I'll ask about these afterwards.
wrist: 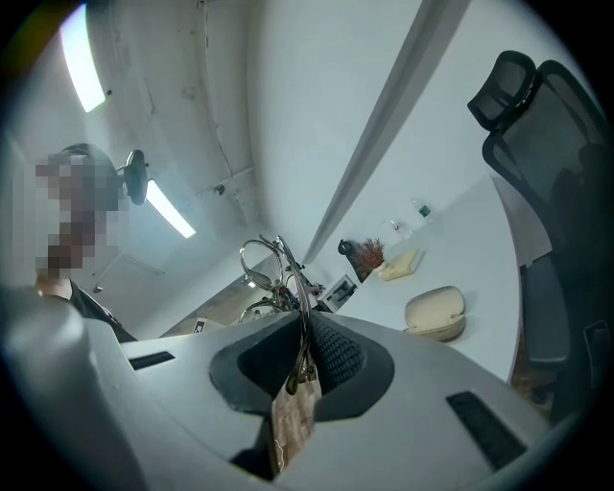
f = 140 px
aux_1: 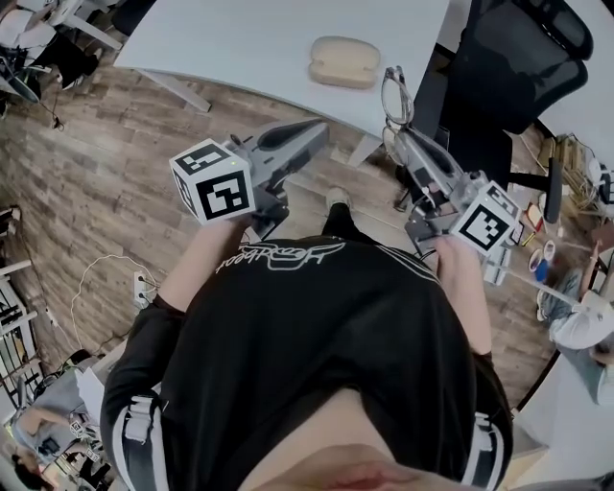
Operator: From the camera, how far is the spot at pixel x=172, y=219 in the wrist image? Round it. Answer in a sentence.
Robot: I'd say 5 ft.
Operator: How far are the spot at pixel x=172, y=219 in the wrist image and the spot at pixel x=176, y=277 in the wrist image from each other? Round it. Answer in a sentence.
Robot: The distance is about 6 ft.
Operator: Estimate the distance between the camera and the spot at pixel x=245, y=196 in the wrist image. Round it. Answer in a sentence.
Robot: That's 9 ft.
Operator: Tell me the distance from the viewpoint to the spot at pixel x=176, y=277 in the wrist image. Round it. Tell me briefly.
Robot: 9 ft from the camera.
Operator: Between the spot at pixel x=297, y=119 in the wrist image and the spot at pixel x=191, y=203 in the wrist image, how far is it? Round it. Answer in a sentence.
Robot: It's about 7 ft.
